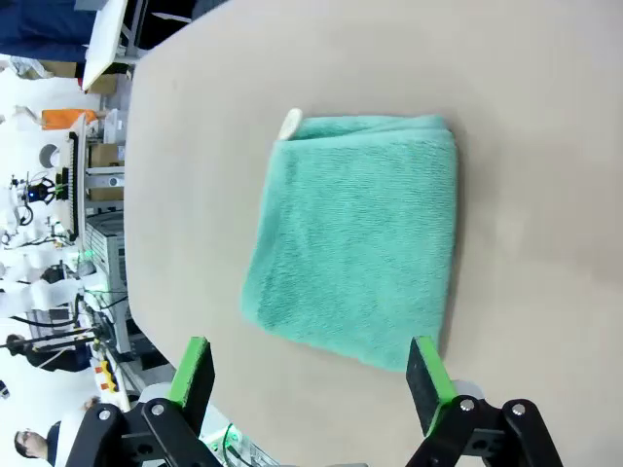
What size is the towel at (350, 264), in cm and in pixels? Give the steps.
Real size ≈ 19.4 cm
Endpoints: (333, 352), (381, 116)
Size in the image = sqrt((381 - 333)^2 + (352 - 116)^2) = 241 px
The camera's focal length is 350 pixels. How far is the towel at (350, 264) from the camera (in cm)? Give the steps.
Distance = focal length * real size / size in the image = 350 * 19.4 / 241 = 28.2 cm
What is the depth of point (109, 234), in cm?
150.2
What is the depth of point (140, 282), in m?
0.68
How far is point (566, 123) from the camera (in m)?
0.16
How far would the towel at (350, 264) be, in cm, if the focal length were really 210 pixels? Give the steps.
Distance = focal length * real size / size in the image = 210 * 19.4 / 241 = 16.9 cm
